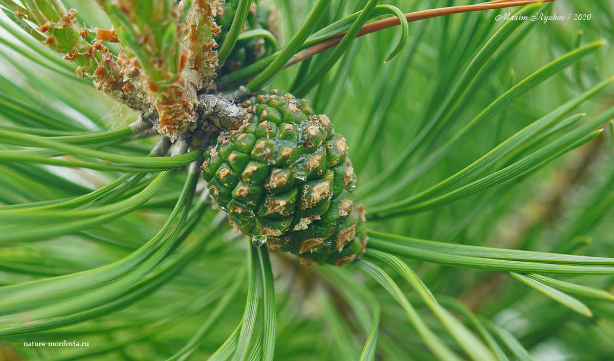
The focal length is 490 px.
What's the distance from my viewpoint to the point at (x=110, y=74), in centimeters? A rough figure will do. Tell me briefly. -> Maybe 9 cm.
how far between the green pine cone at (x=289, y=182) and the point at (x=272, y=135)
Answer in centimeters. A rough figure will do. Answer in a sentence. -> They're about 1 cm apart.
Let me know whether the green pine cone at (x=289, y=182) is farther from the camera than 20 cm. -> No
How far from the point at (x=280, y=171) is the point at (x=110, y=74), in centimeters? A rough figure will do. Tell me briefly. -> Looks like 4 cm.
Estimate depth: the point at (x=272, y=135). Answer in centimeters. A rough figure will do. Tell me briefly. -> Around 9 cm.
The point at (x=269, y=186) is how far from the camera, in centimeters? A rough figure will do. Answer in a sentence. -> I'd say 9 cm.
